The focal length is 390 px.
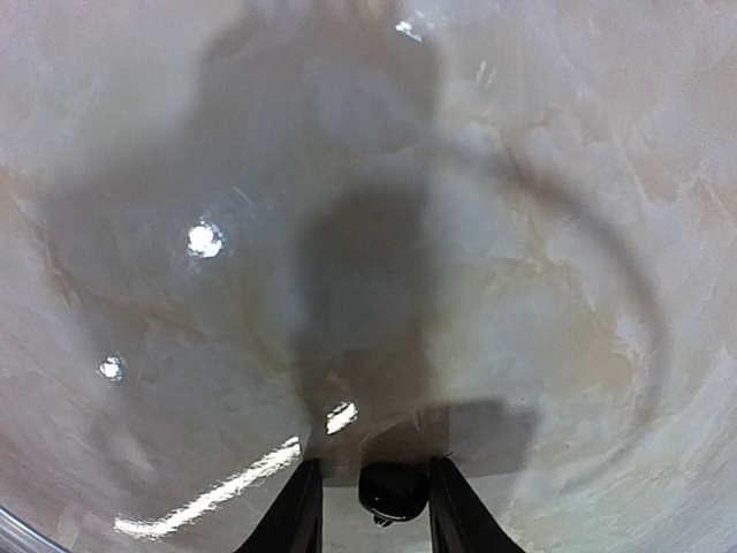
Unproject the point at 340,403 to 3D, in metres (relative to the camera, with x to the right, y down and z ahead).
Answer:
(-0.006, 0.028, 0.082)

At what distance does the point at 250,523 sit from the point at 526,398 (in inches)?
3.77

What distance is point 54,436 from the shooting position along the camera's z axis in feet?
0.296

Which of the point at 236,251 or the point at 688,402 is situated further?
the point at 688,402

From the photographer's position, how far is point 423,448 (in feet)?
0.296

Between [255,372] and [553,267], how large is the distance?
6.3 cm

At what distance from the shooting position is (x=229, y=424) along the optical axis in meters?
0.085

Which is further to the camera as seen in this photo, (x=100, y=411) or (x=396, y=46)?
(x=100, y=411)

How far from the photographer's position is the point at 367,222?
0.210ft

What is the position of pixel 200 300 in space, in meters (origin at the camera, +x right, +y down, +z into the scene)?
(-0.032, 0.005, 0.069)

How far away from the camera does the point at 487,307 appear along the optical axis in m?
0.072

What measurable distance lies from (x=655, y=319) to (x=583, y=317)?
2.3cm

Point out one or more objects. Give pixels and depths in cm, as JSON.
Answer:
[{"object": "black earbud", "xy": [394, 490], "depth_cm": 8.5}]

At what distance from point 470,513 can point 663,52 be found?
9.5 cm

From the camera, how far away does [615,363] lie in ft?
0.267

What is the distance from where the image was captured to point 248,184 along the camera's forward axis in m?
0.060

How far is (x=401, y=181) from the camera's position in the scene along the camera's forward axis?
0.061 metres

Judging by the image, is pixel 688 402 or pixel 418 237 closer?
pixel 418 237
